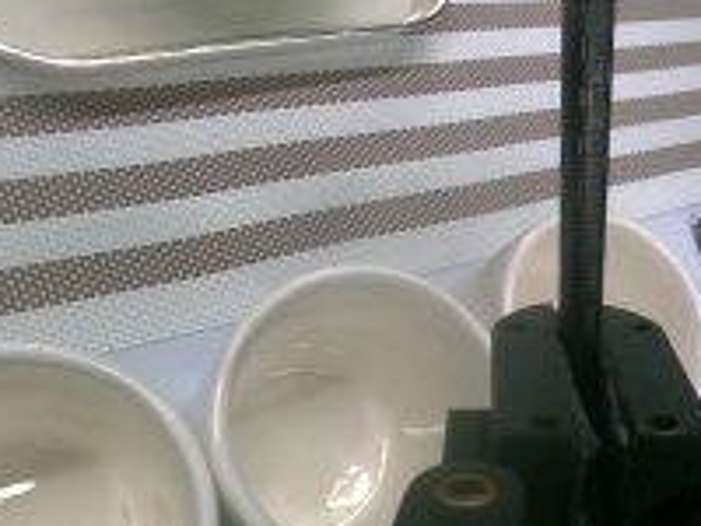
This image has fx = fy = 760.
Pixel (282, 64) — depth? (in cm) 24.8 cm
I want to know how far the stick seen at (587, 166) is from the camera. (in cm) 8.8 cm
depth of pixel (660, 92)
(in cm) 30.6 cm
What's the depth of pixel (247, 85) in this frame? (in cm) 24.2 cm
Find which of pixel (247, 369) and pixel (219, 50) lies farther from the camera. pixel (219, 50)
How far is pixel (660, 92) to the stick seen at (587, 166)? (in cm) 24.8 cm
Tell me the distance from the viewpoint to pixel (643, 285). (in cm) 19.4 cm
